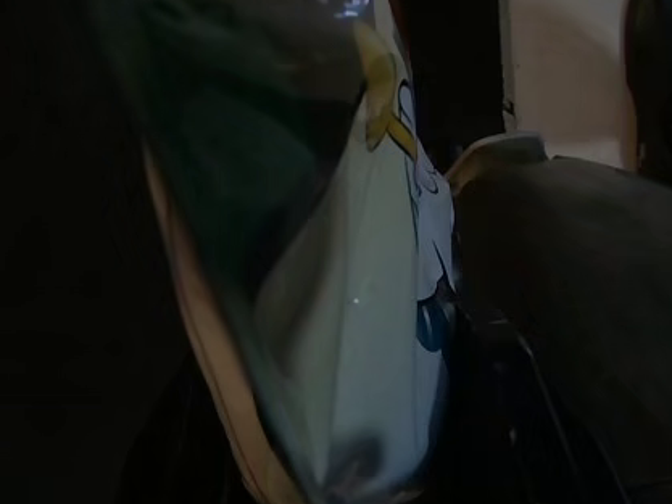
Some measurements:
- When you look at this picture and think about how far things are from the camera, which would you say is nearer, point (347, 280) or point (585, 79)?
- point (347, 280)
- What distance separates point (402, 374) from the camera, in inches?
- 3.0 in
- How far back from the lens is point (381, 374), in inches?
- 2.9 in
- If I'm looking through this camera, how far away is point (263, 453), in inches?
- 2.7 in
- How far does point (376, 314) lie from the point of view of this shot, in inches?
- 2.8 in
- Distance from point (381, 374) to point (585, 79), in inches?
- 22.2 in
